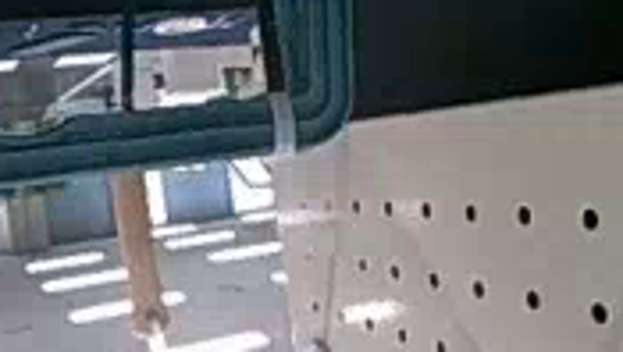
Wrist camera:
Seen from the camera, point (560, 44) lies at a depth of 26.7 centimeters.
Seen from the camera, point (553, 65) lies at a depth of 27.1 centimeters.
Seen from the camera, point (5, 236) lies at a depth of 489.2 centimeters.
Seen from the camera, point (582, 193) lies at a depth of 24.3 centimeters.
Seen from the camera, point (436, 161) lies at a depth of 30.9 centimeters.
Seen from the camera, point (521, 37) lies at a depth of 28.3 centimeters.
